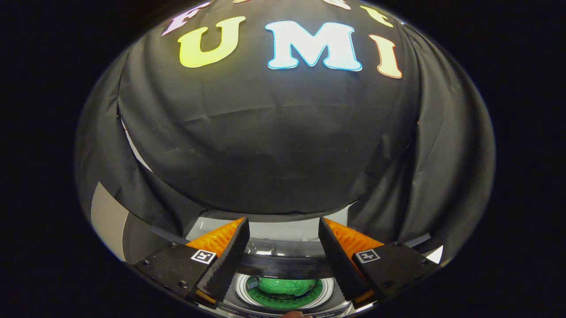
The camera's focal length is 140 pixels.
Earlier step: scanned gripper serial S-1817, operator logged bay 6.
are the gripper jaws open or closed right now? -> The jaws are open, with a clear gap between them.
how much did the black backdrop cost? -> Can't tell from the photo.
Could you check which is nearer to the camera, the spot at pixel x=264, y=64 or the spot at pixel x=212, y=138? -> The nearer one is the spot at pixel x=264, y=64.
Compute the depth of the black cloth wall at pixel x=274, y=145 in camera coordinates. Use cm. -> I'd say 64.6 centimetres.
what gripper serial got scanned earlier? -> The scanned gripper serial was S-1817.
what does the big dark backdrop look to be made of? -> It looks like black fabric, going by the folds and creases.
